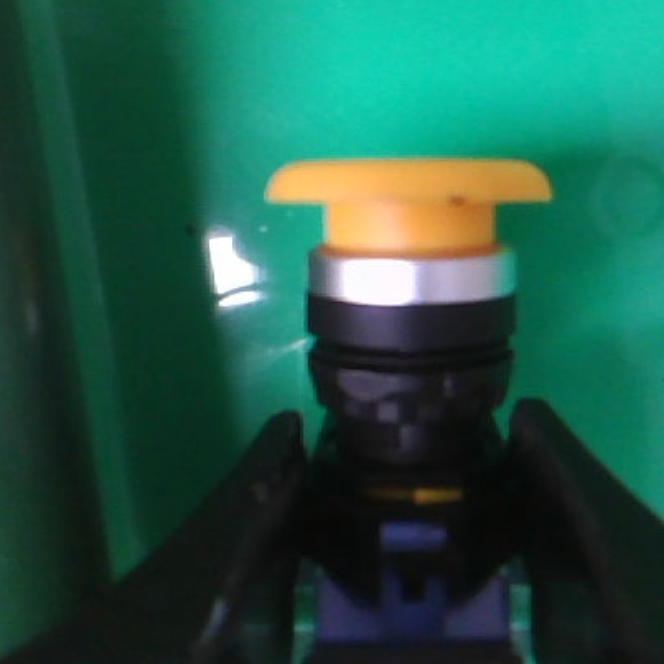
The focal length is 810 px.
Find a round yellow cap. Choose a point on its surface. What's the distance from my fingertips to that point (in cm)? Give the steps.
Where the fingertips would meet: at (422, 472), depth ≈ 11.7 cm
Round yellow cap: at (391, 206), depth ≈ 9.4 cm
Forward = object depth - fingertip depth = 9.4 - 11.7 = -2.3 cm
Right of the fingertips ≈ -0.4 cm
Down from the fingertips ≈ -3.7 cm
Distance = sqrt(forward^2 + right^2 + down^2) = sqrt((-2.3)^2 + (-0.4)^2 + (-3.7)^2) = 4.4 cm
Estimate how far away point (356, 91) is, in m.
0.163
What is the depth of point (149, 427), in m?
0.158
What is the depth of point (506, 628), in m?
0.090
